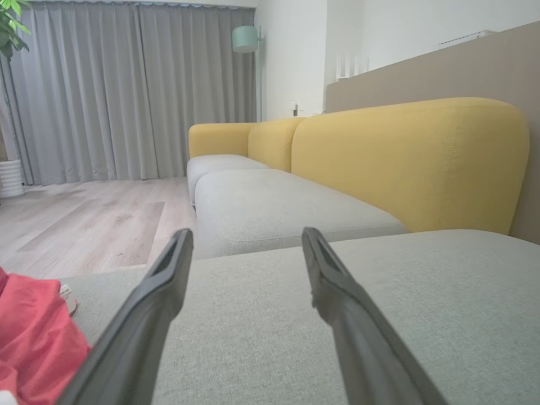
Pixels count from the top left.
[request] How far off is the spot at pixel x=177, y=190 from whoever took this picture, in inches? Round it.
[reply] The camera is 109 inches from the spot at pixel x=177, y=190.
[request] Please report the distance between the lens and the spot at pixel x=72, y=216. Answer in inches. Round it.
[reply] The spot at pixel x=72, y=216 sits about 76 inches away.
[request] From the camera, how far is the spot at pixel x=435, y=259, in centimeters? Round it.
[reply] 46 centimeters from the camera.
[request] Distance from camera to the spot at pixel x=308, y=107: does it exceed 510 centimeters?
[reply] No
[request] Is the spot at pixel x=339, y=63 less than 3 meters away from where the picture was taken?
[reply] Yes
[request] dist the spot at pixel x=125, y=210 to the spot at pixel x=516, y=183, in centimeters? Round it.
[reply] ~223 centimeters
